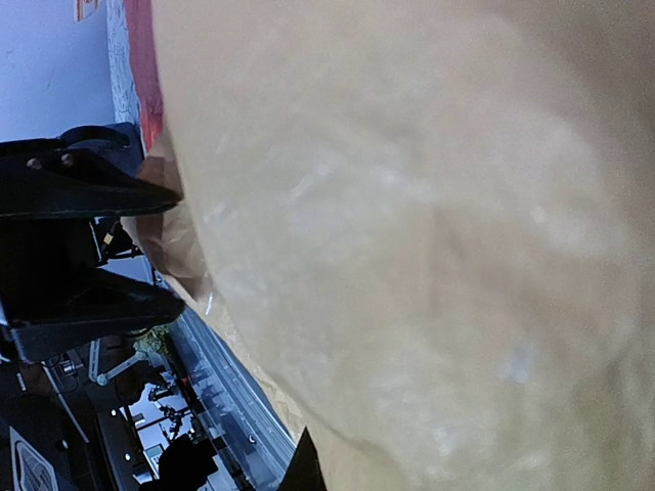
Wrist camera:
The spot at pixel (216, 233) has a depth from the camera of 4.2 in.
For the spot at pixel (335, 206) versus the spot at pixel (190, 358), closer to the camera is the spot at pixel (335, 206).
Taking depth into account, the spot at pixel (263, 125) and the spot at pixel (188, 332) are 13.7 in apart.
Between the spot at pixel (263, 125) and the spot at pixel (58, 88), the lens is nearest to the spot at pixel (263, 125).
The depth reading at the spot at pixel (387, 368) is 2.5 in.
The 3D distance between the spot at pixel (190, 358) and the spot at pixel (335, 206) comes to 18.9 in.
